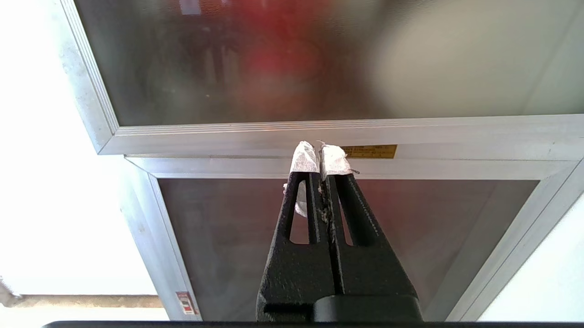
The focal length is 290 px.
Question: How much distance separates the camera from the spot at 465,126?
Answer: 34.8 cm.

Question: Please report the distance between the lens and the small gold label at 369,151.
Answer: 36.0 cm.

Question: Estimate the distance between the camera and the door at 274,58.
Answer: 31.0 cm.

Question: Depth to the spot at 319,41, please.
Answer: 30.1 cm.

Question: What's the camera's distance to the spot at 201,35?
Answer: 29.4 cm.

